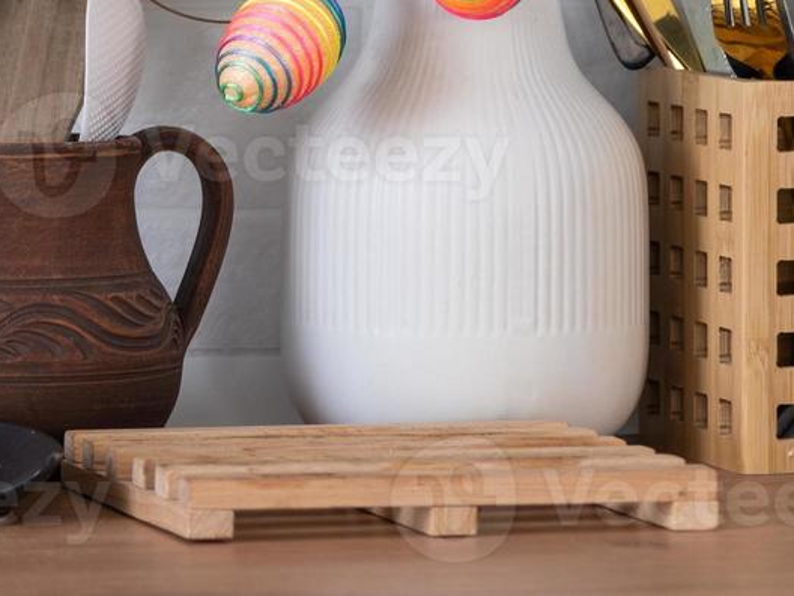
Measure the wooden trivet for me, longest side.
A. 34.5 cm B. 19.8 cm C. 11.3 cm
Answer:
B
What's the distance from my viewpoint to the white ribbed vase?
A. 102.7 cm B. 143.8 cm C. 73.4 cm
Answer:
A
The white ribbed vase at 463,225 to the wooden trivet at 382,474, how far?
A. 25.2 cm B. 11.9 cm
Answer:
B
Distance of the wooden trivet from the lens?
A. 54.0 cm B. 93.2 cm
Answer:
B
